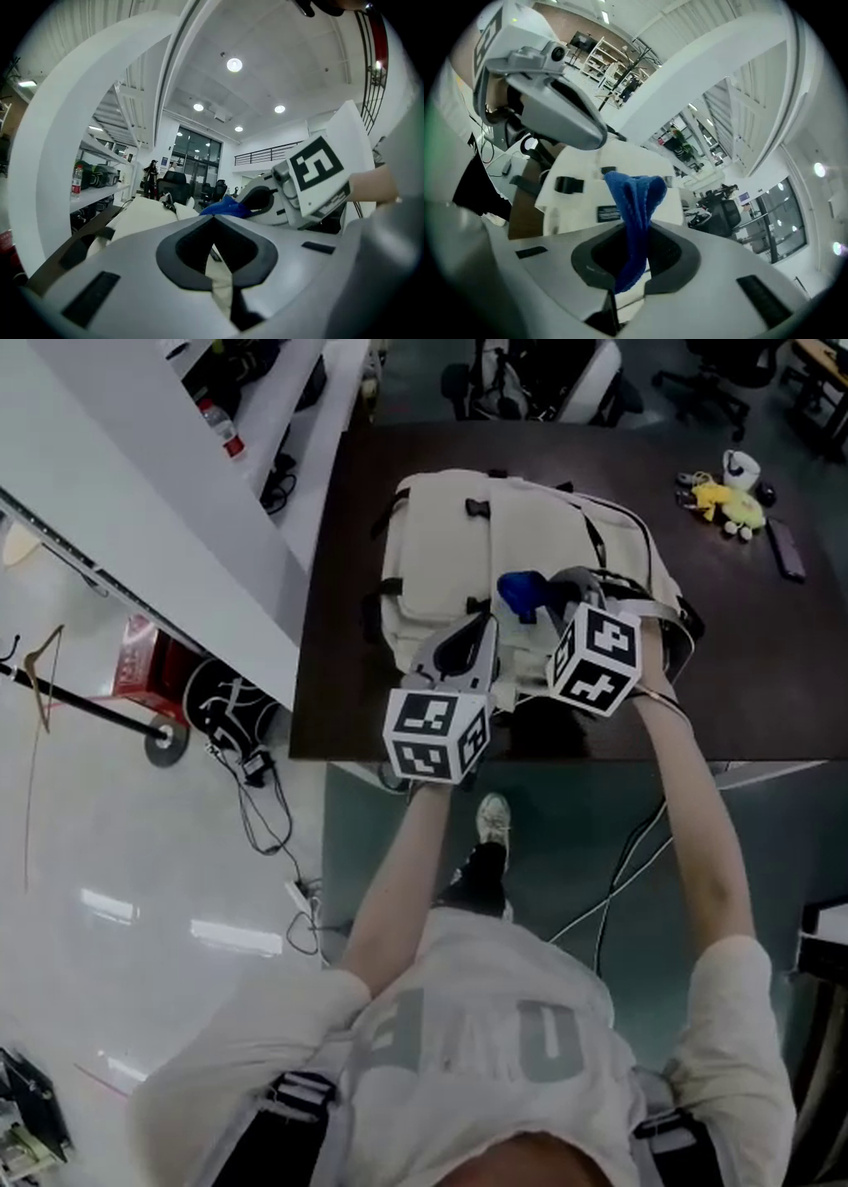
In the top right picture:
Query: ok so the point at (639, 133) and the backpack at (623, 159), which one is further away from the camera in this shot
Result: point at (639, 133)
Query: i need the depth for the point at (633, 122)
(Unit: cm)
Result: 56.0
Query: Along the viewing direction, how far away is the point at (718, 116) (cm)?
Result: 106.5
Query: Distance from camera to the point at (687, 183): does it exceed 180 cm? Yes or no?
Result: Yes.
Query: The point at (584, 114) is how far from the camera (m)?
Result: 0.074
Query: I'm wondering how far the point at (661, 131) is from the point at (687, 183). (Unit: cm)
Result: 210.4
